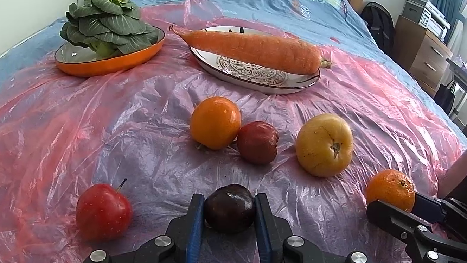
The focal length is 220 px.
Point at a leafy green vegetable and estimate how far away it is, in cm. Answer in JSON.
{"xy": [107, 22], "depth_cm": 20.8}
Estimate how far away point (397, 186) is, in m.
0.12
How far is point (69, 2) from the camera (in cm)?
69.6
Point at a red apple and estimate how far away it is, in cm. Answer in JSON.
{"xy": [104, 212], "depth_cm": 9.3}
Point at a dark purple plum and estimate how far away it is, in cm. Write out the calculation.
Pixel: (230, 208)
Edges: (203, 209), (254, 209)
Apparent size = 254 - 203 = 51 px
True size ~ 2.7 cm
Depth = focal length * true size / apparent size = 220 * 2.7 / 51 = 11.6 cm
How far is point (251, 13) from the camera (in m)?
0.58
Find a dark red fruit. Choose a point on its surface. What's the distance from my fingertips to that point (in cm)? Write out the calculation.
Where the fingertips would meet: at (226, 201), depth ~ 13.1 cm
Dark red fruit: at (258, 141), depth ~ 15.5 cm
Ahead = object depth - fingertip depth = 15.5 - 13.1 = 2.4 cm
Right of the fingertips ~ 2.3 cm
Down from the fingertips ~ -3.7 cm
Total distance = sqrt(ahead**2 + right**2 + down**2) = sqrt(2.4**2 + 2.3**2 + (-3.7)**2) = 5.0 cm
